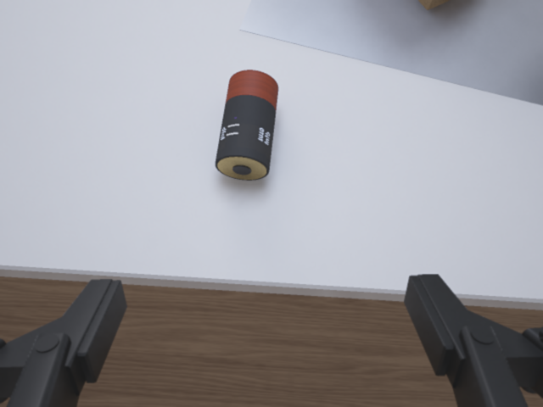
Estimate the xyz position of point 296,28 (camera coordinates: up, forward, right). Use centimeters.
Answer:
(13.3, 30.7, 1.9)

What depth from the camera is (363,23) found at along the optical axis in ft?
1.021

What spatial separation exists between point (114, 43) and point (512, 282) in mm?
310

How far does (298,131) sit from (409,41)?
117 mm

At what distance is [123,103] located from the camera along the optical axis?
0.909 ft

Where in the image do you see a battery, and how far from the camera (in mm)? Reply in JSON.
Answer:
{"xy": [248, 125], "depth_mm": 236}

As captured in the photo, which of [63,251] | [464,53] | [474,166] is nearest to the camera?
[63,251]

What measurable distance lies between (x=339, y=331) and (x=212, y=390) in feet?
1.199

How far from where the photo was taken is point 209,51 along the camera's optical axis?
0.296 meters

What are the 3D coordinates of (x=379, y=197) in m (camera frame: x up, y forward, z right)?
(0.004, 0.258, 0.069)

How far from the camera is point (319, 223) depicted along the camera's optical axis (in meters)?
0.251

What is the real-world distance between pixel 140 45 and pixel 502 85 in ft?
0.871

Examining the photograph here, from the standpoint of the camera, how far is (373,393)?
104.6cm

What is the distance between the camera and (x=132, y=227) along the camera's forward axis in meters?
0.245

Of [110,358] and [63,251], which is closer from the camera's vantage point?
[63,251]

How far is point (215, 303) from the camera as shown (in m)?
1.114

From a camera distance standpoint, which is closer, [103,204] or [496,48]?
[103,204]

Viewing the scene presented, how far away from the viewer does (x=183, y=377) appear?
3.422 ft
